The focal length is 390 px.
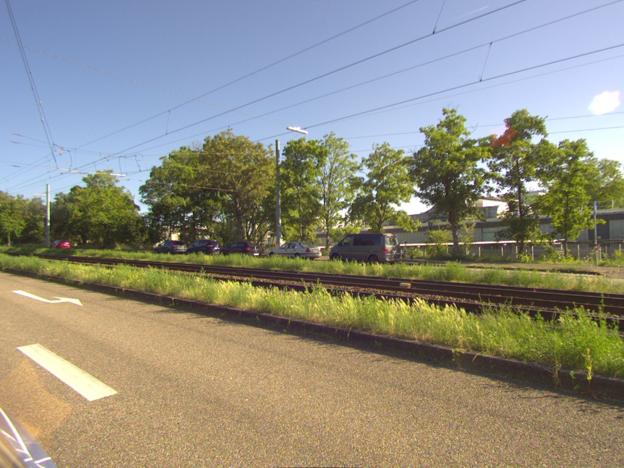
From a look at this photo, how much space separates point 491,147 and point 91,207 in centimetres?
6097

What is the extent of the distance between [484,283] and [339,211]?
25.2 m

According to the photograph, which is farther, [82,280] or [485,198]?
[485,198]

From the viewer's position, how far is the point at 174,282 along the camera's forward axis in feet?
32.1

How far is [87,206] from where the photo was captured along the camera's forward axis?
208 ft

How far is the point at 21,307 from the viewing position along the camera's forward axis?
9.14 metres

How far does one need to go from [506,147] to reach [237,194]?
87.6 ft

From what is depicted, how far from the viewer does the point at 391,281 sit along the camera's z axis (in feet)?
45.0

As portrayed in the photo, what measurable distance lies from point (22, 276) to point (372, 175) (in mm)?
27096

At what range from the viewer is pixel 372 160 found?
35.1 m

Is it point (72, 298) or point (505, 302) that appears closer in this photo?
point (505, 302)

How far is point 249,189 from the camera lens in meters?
44.8

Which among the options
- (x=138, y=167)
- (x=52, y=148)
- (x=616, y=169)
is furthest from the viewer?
(x=616, y=169)

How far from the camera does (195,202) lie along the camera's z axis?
5388 cm

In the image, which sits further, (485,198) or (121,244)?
(121,244)

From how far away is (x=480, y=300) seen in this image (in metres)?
9.43

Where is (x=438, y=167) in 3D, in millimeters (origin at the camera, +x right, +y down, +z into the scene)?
(7748, -3931, 23538)

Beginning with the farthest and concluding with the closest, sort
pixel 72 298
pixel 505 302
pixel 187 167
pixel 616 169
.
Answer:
pixel 616 169, pixel 187 167, pixel 72 298, pixel 505 302

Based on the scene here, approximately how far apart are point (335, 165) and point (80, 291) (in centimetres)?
3293

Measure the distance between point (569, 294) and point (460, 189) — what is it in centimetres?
1615

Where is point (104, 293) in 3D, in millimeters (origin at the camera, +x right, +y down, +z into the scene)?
(-5879, 1631, 11171)

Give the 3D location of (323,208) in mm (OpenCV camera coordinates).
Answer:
(1289, -2781, 42719)

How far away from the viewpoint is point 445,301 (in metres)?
8.44
